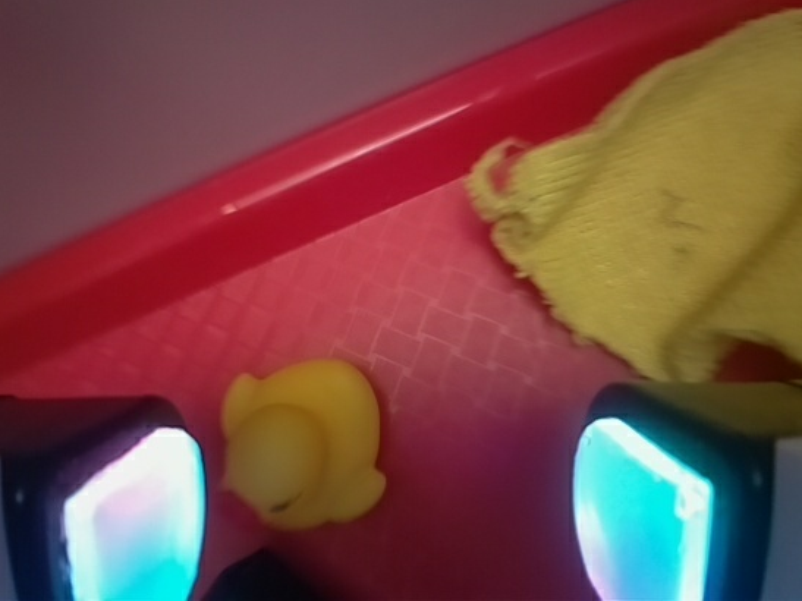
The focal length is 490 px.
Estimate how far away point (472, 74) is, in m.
0.119
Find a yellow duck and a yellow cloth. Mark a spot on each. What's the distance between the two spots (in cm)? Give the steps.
Yellow duck: at (302, 443), depth: about 9.8 cm
Yellow cloth: at (688, 205), depth: about 10.8 cm
Gap across the image: about 10.0 cm
Depth gap = 10.8 - 9.8 = 1.0 cm
Straight-line distance = sqrt(gap across the image^2 + depth gap^2) = sqrt(10.0^2 + 1.0^2) = 10.0 cm
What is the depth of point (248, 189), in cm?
11.9
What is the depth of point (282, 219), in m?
0.122
